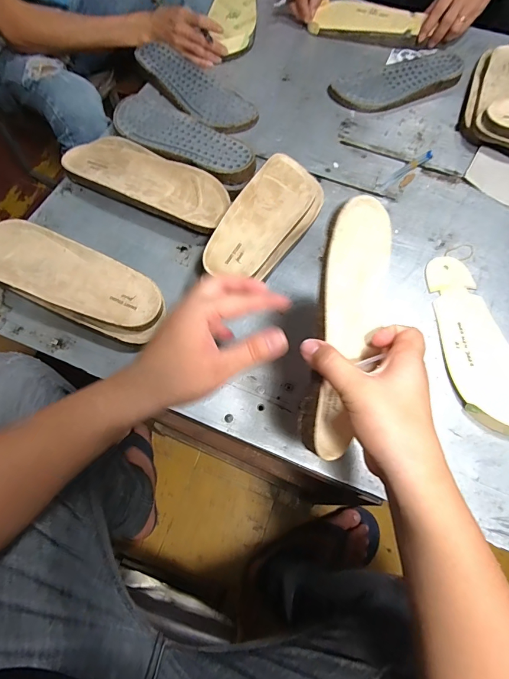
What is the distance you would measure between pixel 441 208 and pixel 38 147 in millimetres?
1185

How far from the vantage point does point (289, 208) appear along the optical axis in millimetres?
538

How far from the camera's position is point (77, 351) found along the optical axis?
0.480 meters

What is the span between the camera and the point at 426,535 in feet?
0.857

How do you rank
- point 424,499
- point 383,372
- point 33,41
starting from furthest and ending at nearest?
point 33,41, point 383,372, point 424,499

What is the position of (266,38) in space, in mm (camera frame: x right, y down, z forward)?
(25, -646, 774)

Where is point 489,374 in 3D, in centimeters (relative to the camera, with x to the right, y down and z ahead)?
(30.8, 4.6, 47.2)

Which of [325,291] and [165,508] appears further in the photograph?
[165,508]

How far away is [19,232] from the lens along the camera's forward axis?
512mm

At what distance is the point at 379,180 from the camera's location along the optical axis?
0.614m

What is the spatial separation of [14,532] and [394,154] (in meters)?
0.751

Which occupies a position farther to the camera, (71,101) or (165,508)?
(165,508)

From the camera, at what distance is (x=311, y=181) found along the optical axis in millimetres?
574

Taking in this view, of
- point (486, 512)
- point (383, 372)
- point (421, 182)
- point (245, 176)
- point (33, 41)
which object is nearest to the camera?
point (383, 372)

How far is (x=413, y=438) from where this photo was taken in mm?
271

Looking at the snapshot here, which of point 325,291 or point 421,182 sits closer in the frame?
point 325,291

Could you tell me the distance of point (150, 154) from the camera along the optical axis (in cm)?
58.6

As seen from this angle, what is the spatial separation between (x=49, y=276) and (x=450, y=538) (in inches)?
20.64

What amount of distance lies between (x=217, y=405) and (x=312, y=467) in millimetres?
137

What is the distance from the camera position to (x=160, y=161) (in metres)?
0.578

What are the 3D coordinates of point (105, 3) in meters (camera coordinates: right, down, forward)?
(-0.348, -0.788, 0.846)

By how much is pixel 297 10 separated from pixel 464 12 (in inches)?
12.86

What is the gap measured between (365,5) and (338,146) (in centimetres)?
42.4
